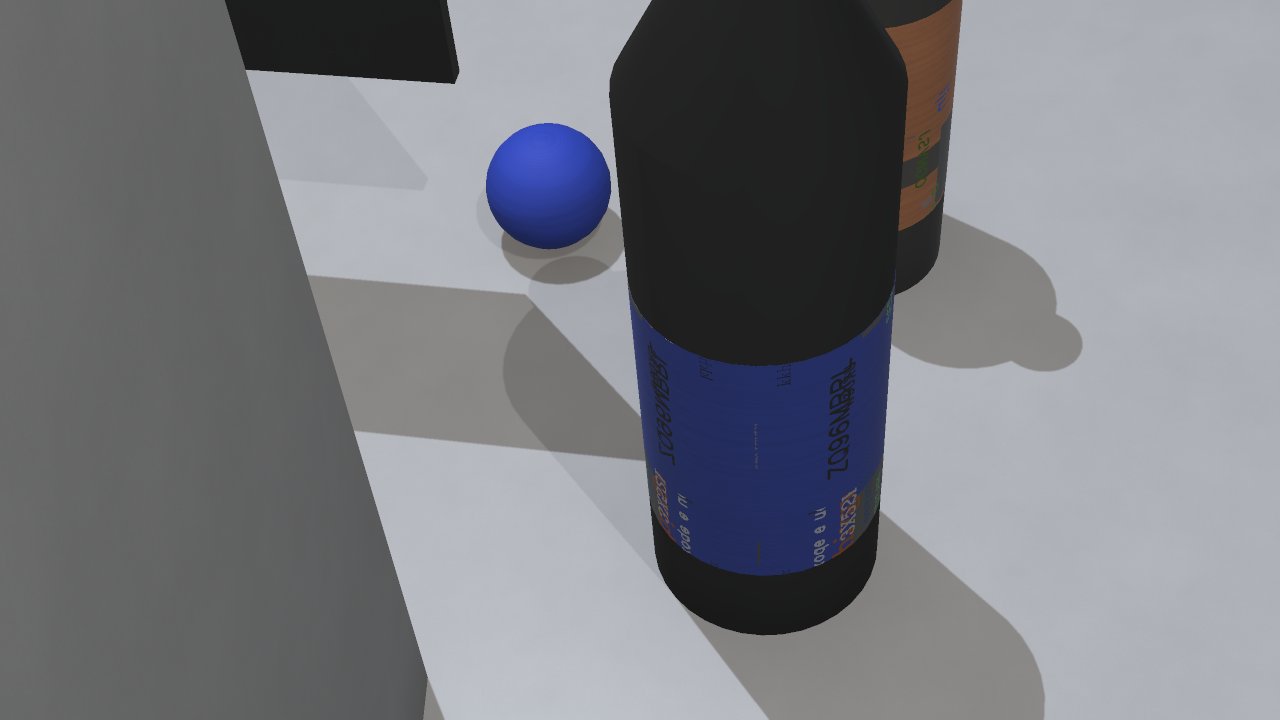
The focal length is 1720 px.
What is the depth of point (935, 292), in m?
0.763
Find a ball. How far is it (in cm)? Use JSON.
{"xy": [548, 186], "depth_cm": 75.5}
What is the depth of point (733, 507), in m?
0.593
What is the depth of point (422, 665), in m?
0.639
